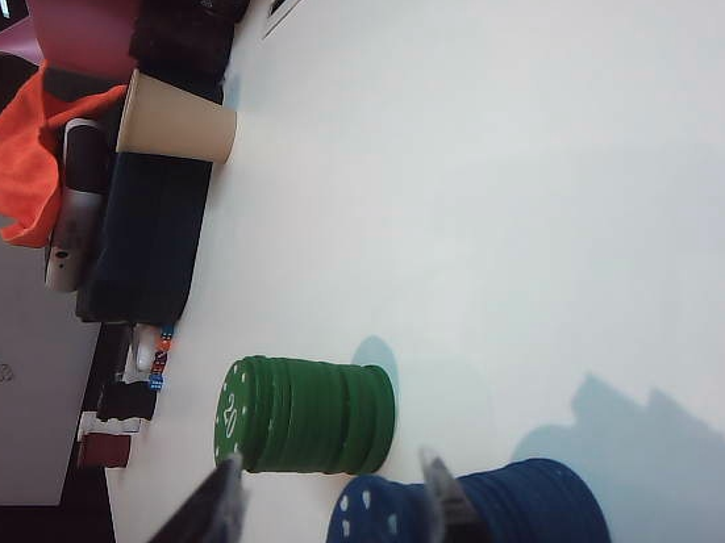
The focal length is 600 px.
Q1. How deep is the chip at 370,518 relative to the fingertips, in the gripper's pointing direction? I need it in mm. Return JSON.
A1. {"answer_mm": 9}

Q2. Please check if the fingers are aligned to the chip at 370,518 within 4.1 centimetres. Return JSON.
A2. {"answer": true}

